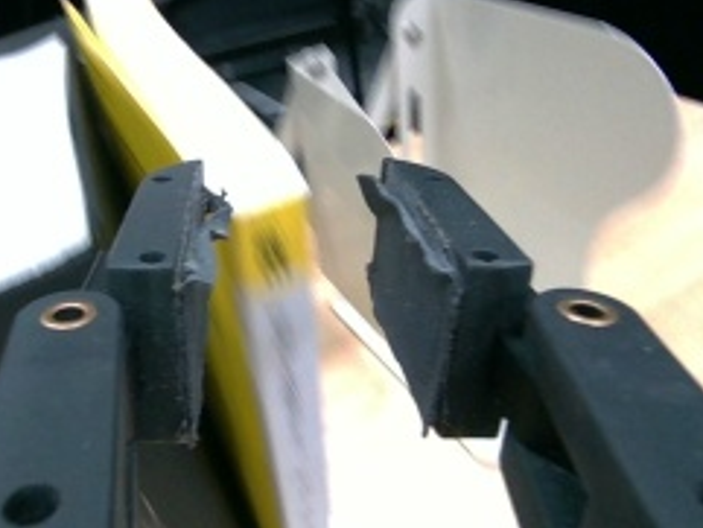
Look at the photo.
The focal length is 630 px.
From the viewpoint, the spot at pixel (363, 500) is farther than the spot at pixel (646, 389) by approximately 230 millimetres.
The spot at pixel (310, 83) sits 287 millimetres from the camera.
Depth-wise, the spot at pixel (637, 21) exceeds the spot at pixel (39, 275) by 1096 millimetres.
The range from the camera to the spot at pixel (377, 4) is 2001 millimetres.
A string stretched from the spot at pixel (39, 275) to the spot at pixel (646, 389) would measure 105 millimetres.
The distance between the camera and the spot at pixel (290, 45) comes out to 1410 millimetres.
